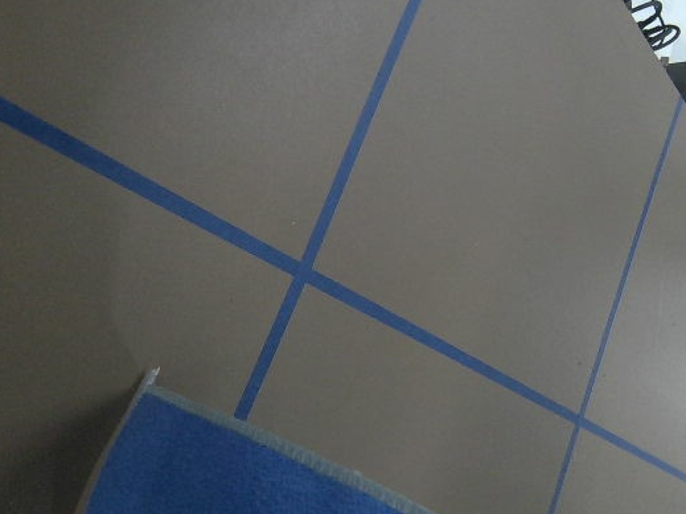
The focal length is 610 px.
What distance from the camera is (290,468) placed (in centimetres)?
32.3

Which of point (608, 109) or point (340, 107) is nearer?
point (340, 107)

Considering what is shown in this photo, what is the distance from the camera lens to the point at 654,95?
67.0cm

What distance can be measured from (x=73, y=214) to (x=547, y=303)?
0.427 m

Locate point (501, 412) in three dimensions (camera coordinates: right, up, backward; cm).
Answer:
(14.1, -13.9, -54.4)

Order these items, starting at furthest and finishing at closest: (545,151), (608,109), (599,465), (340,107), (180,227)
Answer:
(599,465) → (608,109) → (545,151) → (340,107) → (180,227)

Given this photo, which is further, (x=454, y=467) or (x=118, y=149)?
(x=454, y=467)

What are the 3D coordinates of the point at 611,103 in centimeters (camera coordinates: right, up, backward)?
(27.2, 15.5, -61.3)

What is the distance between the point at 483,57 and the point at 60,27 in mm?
315

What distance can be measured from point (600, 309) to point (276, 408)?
398mm

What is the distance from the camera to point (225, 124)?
0.353 metres

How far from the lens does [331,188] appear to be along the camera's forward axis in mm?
404

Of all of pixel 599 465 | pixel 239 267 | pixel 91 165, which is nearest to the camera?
pixel 91 165

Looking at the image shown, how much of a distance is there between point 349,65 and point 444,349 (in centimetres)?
23.1

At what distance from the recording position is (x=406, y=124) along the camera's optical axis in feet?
1.444

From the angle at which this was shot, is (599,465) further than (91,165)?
Yes

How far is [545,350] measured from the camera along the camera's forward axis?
22.80 inches

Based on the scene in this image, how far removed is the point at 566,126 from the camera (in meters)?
0.567

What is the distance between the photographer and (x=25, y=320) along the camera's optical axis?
29.8 cm

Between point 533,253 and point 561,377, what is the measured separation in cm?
13.8

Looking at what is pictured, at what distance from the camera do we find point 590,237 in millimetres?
611

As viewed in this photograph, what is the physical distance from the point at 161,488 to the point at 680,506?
0.786m

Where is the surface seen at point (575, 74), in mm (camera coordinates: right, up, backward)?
(218, 171, -569)
